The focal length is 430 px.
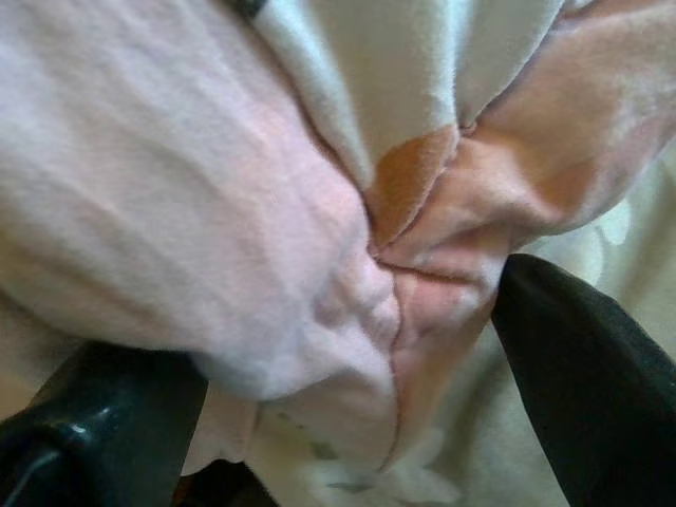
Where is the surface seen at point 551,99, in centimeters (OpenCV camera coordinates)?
(3.9, -2.7, 7.5)

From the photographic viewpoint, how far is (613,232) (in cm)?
10.9

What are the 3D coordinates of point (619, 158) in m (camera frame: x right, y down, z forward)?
(0.052, -0.017, 0.076)

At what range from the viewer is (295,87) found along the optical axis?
2.38 inches

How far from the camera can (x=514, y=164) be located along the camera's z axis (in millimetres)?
77

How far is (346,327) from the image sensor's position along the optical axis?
0.250 feet

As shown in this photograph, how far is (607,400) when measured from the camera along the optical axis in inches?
2.54

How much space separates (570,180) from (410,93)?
3.6cm

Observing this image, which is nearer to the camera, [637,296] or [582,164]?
[582,164]

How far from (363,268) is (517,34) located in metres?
0.045

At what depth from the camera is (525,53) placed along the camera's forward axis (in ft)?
0.228

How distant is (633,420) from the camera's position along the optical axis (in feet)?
0.197

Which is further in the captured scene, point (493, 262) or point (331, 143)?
point (493, 262)

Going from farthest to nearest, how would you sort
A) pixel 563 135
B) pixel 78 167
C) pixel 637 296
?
pixel 637 296, pixel 563 135, pixel 78 167

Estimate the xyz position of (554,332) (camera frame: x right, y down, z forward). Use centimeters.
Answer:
(3.9, 1.4, 7.6)

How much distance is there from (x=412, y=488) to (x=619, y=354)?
0.081 m

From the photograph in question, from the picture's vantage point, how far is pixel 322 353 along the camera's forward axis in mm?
72

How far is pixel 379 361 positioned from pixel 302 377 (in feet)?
0.068

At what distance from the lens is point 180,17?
53mm

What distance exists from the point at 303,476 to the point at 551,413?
77 millimetres

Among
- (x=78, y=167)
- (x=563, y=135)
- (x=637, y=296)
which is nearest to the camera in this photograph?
(x=78, y=167)
